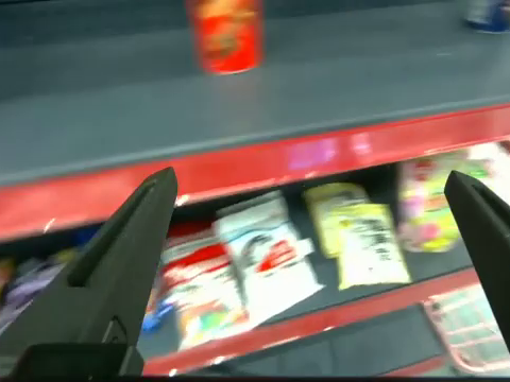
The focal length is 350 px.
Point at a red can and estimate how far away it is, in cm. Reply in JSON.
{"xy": [226, 34], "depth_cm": 39.6}
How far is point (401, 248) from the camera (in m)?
0.75
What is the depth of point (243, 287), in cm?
66.3
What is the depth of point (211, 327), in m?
0.62
